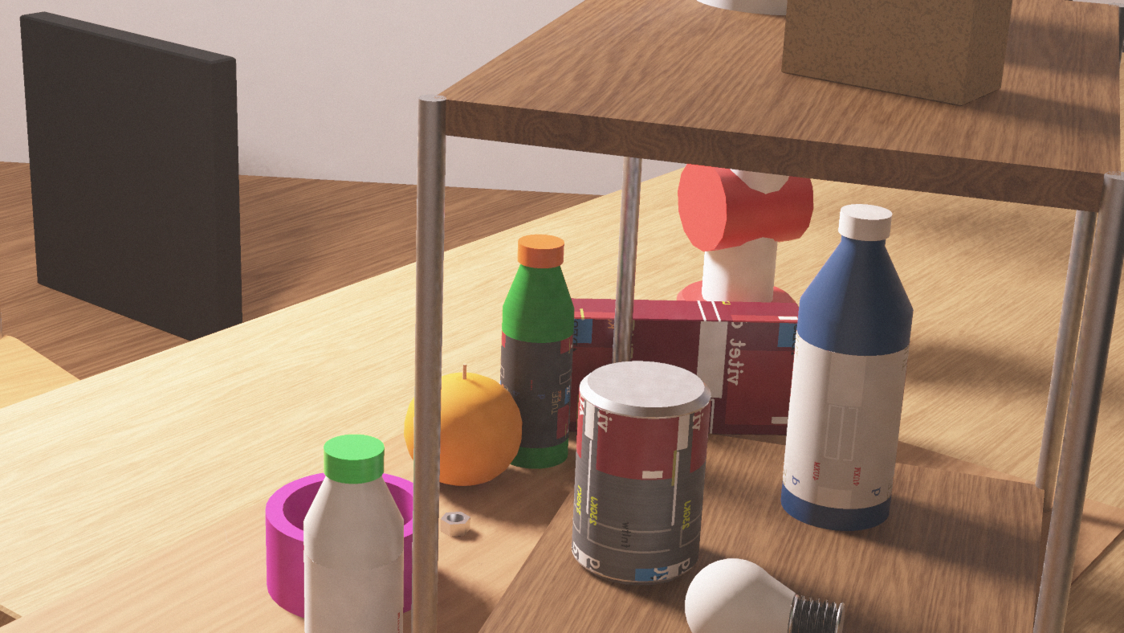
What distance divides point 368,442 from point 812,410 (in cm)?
30.3

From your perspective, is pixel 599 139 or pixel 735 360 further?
pixel 735 360

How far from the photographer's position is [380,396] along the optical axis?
128.7 cm

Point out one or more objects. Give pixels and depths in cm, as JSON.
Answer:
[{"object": "bottle", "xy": [848, 381], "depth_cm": 104.7}]

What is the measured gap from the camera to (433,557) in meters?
0.84

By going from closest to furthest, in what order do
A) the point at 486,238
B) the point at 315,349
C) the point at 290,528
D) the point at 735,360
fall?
1. the point at 290,528
2. the point at 735,360
3. the point at 315,349
4. the point at 486,238

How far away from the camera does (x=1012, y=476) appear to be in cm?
119.9

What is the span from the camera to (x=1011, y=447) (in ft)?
4.10

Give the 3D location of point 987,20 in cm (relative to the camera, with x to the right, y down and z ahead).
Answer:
(18.9, -13.1, 79.0)

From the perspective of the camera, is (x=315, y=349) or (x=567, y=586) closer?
(x=567, y=586)

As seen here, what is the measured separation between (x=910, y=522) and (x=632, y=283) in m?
0.24

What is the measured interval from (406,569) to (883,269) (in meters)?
0.33

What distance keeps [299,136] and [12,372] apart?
7.882ft

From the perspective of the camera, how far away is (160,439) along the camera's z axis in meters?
1.21

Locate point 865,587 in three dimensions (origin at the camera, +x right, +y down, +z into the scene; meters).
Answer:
(0.173, 0.155, 1.017)

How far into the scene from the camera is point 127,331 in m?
3.50

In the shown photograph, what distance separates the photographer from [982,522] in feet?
3.61

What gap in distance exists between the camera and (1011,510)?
1.12 metres
